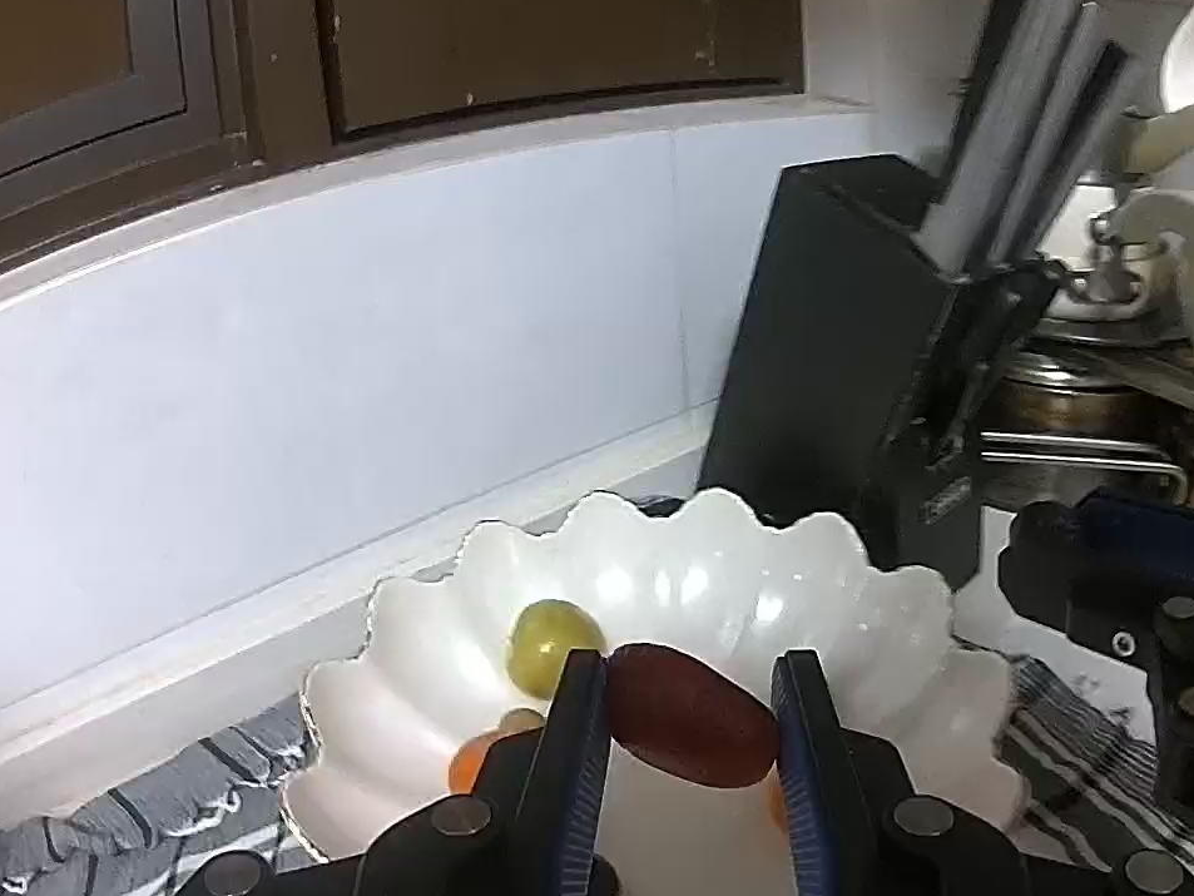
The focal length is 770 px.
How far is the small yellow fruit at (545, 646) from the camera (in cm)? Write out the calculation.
Physical size: about 4.8 cm
Endpoints: (509, 679), (585, 611)
Apparent size = sqrt((585 - 509)^2 + (679 - 611)^2) = 102 px
Distance from the camera = focal length * physical size / apparent size = 770 * 4.8 / 102 = 36.2 cm
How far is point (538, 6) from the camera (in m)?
0.394
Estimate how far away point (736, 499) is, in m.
0.397
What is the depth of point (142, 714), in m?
0.311
